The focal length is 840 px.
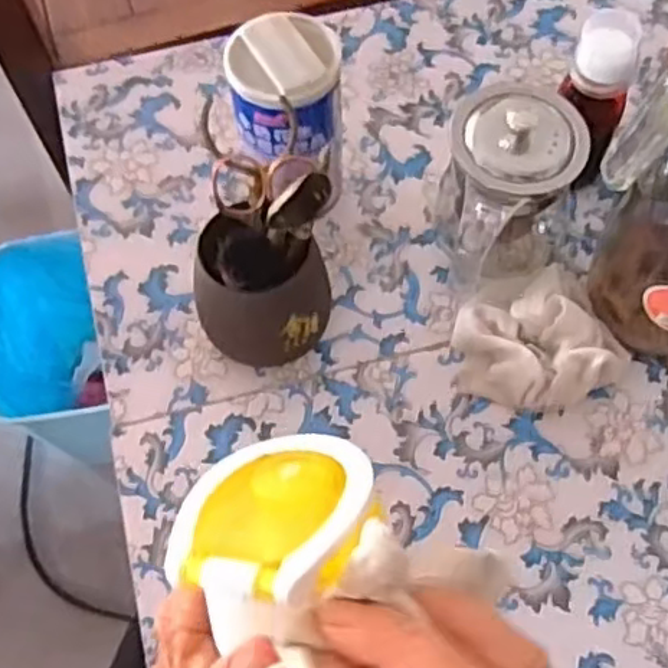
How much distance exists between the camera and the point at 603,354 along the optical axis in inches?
18.56

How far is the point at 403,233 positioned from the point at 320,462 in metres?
0.316

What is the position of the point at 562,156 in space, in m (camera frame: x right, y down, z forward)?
(0.126, -0.098, 0.462)

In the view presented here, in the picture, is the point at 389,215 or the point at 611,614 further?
the point at 389,215

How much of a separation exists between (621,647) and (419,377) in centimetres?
18.6

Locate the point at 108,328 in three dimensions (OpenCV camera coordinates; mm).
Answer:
(-143, -3, 530)

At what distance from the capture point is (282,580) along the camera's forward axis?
0.226 m

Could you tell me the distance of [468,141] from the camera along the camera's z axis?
474mm

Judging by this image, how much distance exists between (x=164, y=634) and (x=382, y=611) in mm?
106

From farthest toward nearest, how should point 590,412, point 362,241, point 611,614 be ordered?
point 362,241 → point 590,412 → point 611,614

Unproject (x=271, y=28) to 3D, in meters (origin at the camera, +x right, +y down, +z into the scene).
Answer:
(-0.035, -0.173, 0.476)

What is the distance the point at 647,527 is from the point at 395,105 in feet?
1.104

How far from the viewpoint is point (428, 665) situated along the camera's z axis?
215 millimetres

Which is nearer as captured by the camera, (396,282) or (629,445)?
(629,445)

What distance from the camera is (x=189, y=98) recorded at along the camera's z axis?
61.7 centimetres

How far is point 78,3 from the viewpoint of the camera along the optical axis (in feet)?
2.835

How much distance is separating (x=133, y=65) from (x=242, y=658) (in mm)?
500

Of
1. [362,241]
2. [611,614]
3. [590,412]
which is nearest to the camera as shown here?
[611,614]

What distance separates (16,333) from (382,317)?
1.876ft

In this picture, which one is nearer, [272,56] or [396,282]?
[272,56]

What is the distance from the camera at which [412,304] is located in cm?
53.7

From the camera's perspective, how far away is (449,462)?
0.489 metres

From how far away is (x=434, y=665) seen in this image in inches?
8.47
